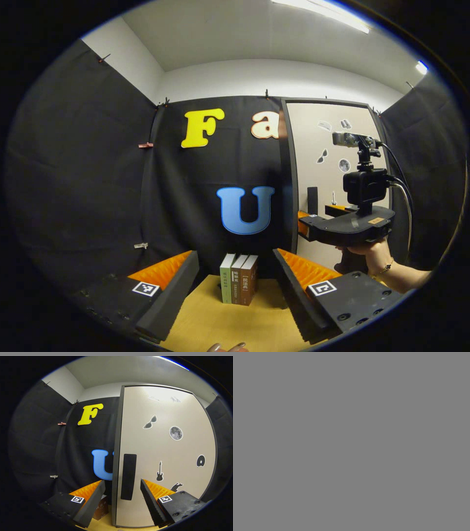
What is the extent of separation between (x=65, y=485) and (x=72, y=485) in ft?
0.383

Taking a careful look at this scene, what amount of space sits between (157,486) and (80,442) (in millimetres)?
792

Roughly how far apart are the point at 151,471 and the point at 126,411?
8.89 inches

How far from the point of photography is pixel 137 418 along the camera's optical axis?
0.223m

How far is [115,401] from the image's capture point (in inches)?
32.08

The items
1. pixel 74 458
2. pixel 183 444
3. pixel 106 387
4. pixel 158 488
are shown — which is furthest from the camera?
pixel 106 387

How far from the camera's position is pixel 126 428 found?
0.228 metres

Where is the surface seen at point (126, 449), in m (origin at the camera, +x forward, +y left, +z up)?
(0.214, -0.027, -0.020)

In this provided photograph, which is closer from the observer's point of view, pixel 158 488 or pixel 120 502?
pixel 158 488

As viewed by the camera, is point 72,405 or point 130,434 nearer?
point 130,434

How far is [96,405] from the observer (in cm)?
84.3

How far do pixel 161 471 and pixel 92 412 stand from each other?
90.7cm

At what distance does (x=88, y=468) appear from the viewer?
677 mm

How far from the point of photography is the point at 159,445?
0.186 m

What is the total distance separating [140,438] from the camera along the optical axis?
0.683ft

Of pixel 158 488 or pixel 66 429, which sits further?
pixel 66 429

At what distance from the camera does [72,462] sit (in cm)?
70.8

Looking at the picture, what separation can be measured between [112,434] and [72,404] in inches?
35.91

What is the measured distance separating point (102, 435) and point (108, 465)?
322 millimetres

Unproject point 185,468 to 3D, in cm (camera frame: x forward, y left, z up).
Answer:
(14.3, -19.0, -8.0)

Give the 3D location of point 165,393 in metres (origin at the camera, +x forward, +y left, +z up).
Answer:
(0.209, -0.193, 0.233)

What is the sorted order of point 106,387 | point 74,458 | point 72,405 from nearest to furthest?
point 74,458, point 72,405, point 106,387

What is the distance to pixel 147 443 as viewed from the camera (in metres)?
0.198
